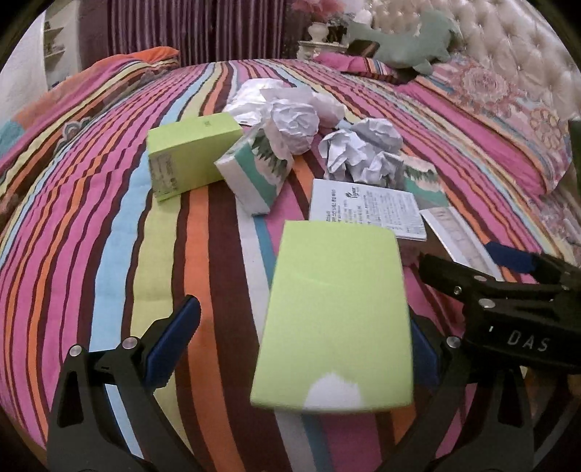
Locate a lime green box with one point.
(334, 320)
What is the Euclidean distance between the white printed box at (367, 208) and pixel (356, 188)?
21 millimeters.
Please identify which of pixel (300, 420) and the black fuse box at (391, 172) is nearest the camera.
No black fuse box in view, so I can't say.
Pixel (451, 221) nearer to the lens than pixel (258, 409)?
No.
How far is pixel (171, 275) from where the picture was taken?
130 millimeters.
